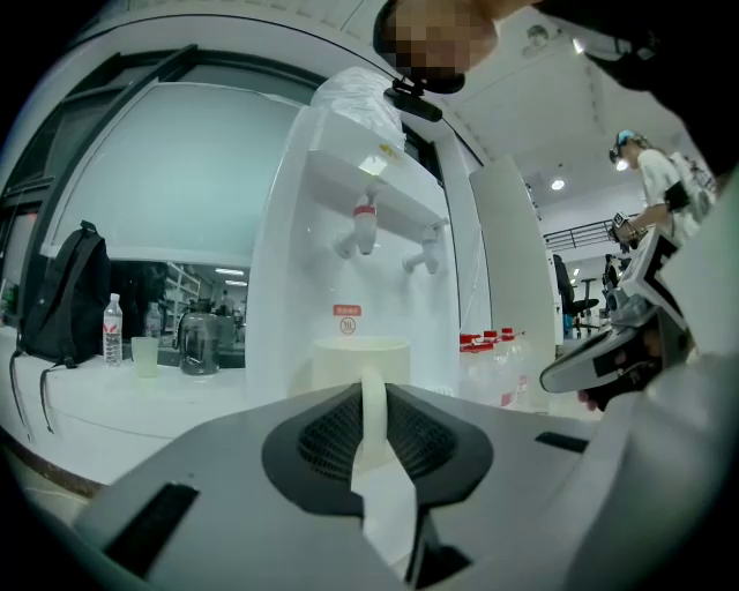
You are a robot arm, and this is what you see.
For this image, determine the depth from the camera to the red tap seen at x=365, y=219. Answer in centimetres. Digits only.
15.6
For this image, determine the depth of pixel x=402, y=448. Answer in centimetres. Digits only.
7.9
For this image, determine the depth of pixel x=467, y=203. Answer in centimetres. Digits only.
130.2
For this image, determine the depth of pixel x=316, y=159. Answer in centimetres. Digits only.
15.7
